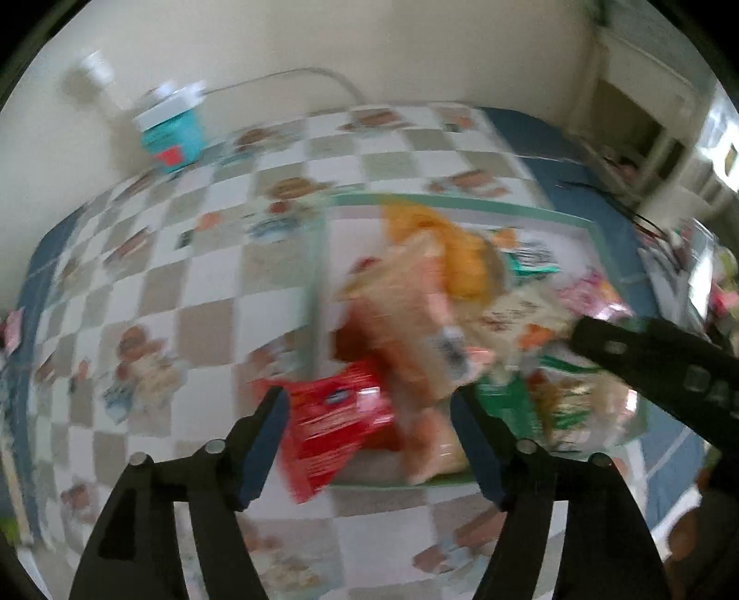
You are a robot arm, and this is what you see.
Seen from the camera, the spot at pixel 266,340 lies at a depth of 21.7 centimetres.
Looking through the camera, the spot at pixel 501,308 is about 19.4 centimetres away.
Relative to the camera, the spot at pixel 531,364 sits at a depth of 16.8 centimetres.
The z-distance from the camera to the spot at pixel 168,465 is 6.4 centimetres.
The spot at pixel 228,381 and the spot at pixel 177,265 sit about 15.2 centimetres from each other.
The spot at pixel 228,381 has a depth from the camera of 20.3 centimetres.
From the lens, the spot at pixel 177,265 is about 25.3 centimetres away.
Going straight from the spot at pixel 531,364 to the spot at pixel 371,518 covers 15.3 centimetres.
